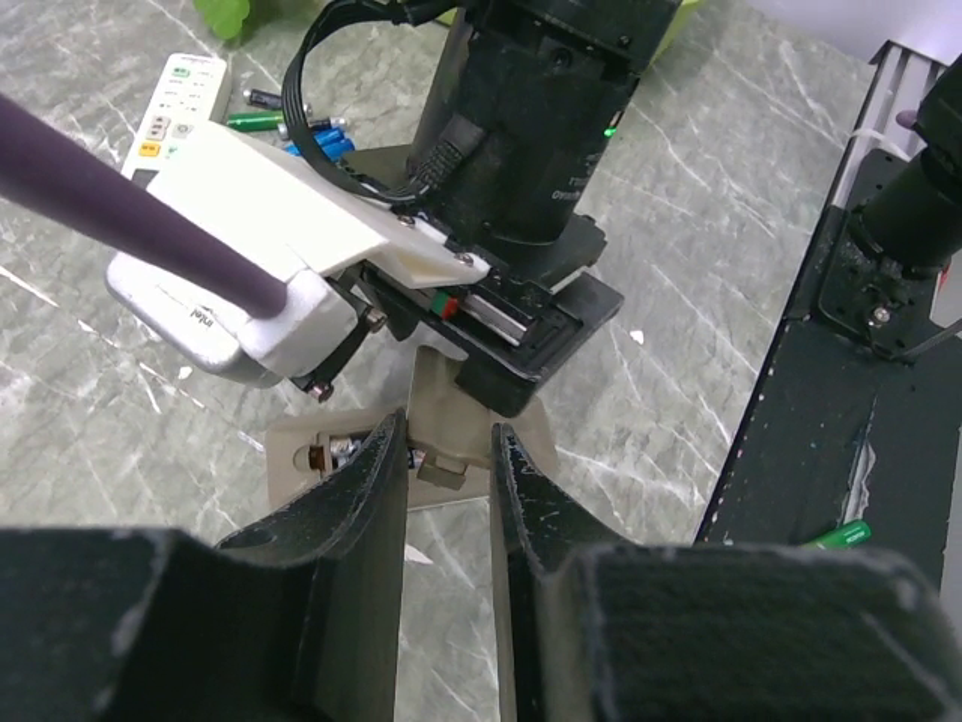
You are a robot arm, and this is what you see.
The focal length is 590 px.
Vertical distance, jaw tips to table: 13.4 centimeters.
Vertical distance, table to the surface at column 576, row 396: 0.0 centimeters.
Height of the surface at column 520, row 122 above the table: 17.0 centimeters.
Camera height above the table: 27.1 centimeters.
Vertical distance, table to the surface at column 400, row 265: 16.7 centimeters.
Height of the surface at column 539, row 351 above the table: 13.3 centimeters.
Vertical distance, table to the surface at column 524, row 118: 17.1 centimeters.
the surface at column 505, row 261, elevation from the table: 14.4 centimeters.
